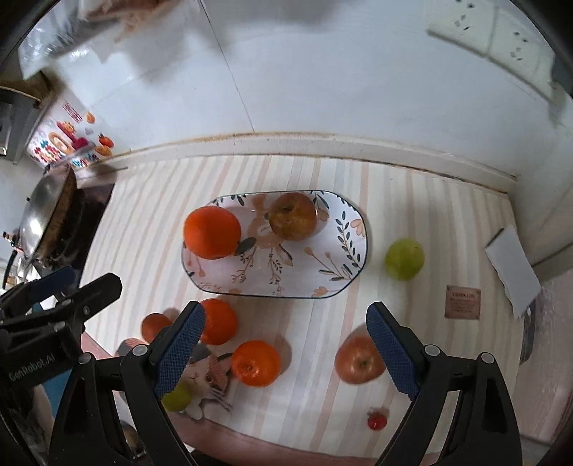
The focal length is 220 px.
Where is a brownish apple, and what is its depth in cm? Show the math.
Pixel: (293, 216)
Edge pixels: (268, 216), (317, 216)
Apparent size = 317 - 268 = 49 px
True size: about 6.3 cm
Distance = focal length * true size / apparent size = 220 * 6.3 / 49 = 28.3 cm
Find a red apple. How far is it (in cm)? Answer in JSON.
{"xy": [358, 360], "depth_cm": 20.0}
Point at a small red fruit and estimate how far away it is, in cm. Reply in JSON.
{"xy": [377, 420], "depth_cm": 19.7}
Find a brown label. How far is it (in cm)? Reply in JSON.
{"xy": [463, 302], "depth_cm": 24.3}
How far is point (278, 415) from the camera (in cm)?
23.8
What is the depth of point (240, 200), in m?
0.35
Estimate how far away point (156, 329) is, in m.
0.27
